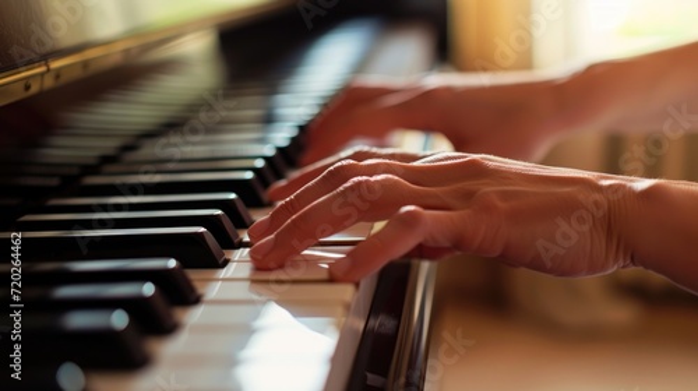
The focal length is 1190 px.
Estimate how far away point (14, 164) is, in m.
0.46
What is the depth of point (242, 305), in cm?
39.3
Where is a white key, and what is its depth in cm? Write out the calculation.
Location: (274, 291)
Opposite edges: (194, 285), (353, 293)
Span in pixels = √((353 - 194)² + (293 - 285)²) = 159 px
Physical span ≈ 5.4 cm
Distance = focal length × physical span / span in pixels = 1190 × 5.4 / 159 = 40.4 cm
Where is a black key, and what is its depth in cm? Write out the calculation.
Location: (137, 221)
Opposite edges: (17, 221), (232, 224)
Span in pixels = √((232 - 17)² + (224 - 221)²) = 215 px
Physical span ≈ 8.2 cm
Distance = focal length × physical span / span in pixels = 1190 × 8.2 / 215 = 45.4 cm
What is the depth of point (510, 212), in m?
0.42
